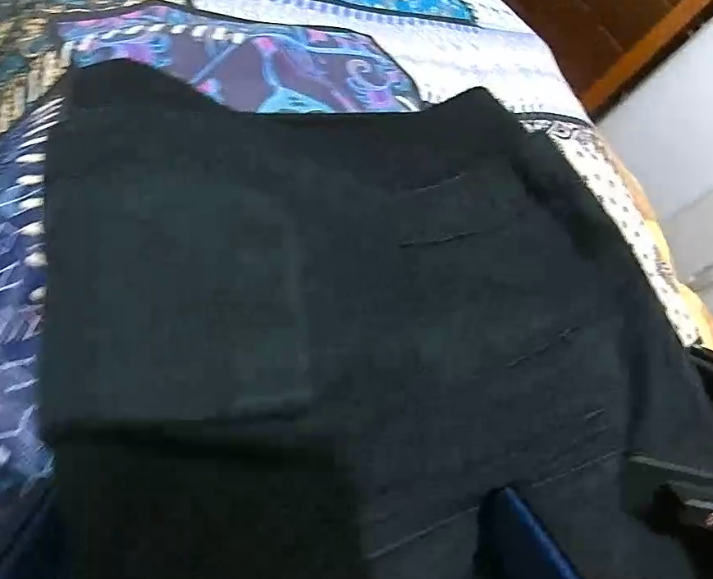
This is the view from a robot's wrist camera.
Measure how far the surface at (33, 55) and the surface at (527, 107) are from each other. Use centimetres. 33.0 centimeters
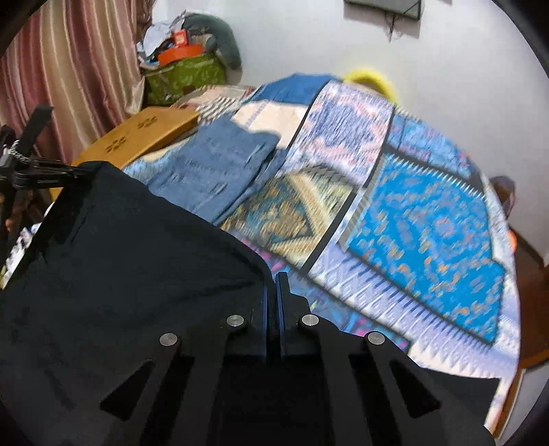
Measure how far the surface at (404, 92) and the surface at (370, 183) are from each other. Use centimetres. 103.6 centimeters
